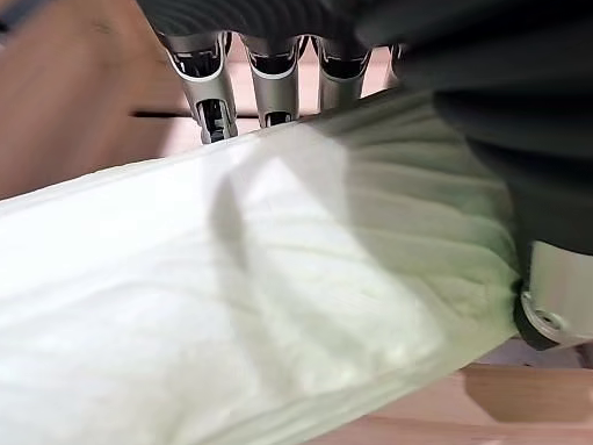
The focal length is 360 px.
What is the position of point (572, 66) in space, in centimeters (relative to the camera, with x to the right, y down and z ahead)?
(3.5, -2.0, 4.5)

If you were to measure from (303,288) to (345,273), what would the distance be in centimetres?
1.0

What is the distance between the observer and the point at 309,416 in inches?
3.02

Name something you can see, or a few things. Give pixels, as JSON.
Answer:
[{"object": "napa cabbage", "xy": [281, 307]}]

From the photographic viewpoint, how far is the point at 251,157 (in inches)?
3.41

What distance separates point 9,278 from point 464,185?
0.102 m

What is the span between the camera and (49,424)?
0.072 m

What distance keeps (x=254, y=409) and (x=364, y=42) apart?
74 millimetres

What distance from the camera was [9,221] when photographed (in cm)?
8.1

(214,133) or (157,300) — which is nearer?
(157,300)

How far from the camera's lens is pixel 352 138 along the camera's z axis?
0.289 feet

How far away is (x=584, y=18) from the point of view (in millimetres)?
42

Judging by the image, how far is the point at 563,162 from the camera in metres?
0.061

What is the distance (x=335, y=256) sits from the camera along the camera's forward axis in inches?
3.25

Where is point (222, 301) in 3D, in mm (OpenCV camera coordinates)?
(-16, 18, 81)

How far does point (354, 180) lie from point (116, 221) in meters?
0.054
